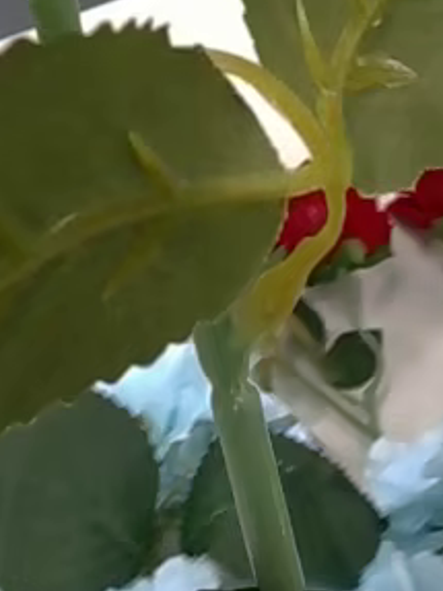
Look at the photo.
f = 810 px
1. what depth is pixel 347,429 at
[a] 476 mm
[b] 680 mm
a
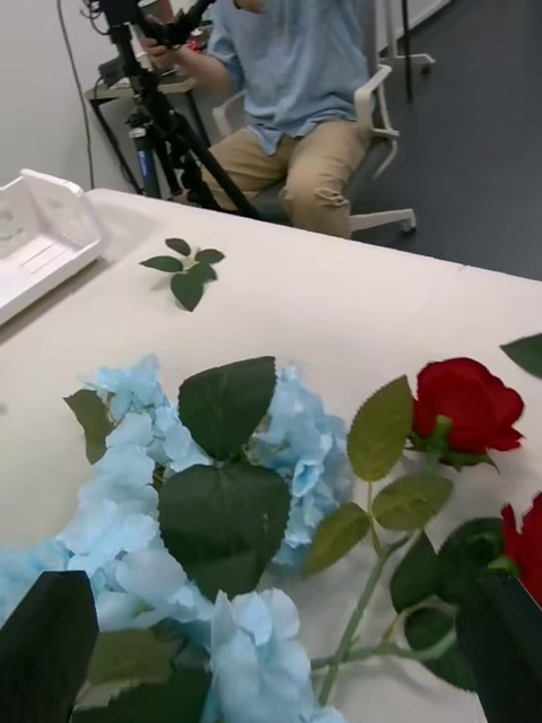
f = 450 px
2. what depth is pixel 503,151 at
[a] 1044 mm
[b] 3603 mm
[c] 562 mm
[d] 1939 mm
d
